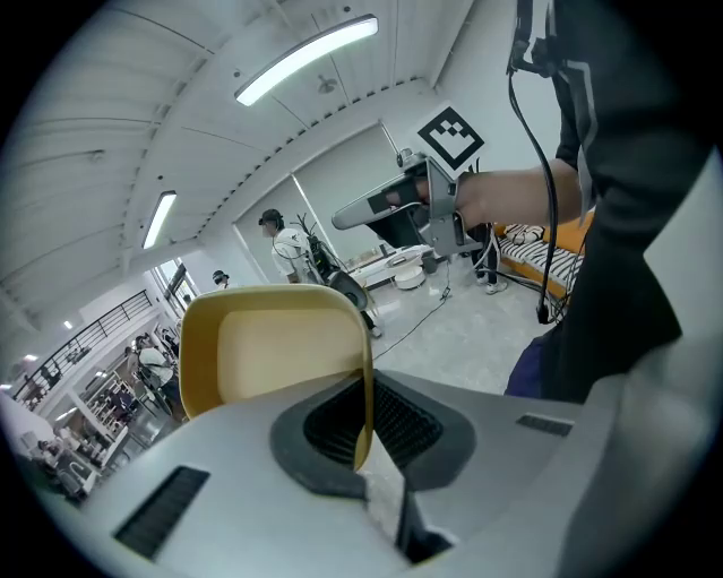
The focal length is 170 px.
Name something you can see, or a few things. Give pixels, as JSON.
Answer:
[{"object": "container", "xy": [270, 350]}]

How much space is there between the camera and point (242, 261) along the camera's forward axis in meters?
3.154

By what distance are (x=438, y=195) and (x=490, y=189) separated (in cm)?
7.3

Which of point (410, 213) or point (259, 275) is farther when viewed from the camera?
point (259, 275)

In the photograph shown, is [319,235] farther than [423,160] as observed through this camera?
Yes

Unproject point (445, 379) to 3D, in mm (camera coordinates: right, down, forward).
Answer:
(599, 653, 1067)

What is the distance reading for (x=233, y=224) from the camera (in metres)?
2.884

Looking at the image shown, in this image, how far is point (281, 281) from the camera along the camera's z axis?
3.451 metres

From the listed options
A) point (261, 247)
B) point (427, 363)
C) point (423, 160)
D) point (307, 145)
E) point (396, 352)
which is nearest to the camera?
point (423, 160)

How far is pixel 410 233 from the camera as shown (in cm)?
24.3

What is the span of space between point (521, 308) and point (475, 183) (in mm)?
1637

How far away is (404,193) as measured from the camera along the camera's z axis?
0.189 meters

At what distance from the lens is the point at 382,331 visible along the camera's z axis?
6.158ft

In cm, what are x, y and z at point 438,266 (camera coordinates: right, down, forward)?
(123.3, -36.3, 257.4)

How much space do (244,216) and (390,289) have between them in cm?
317.3

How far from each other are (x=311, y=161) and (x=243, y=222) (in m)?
1.833

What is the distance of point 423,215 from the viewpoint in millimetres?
207

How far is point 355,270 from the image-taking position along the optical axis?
9.627 ft
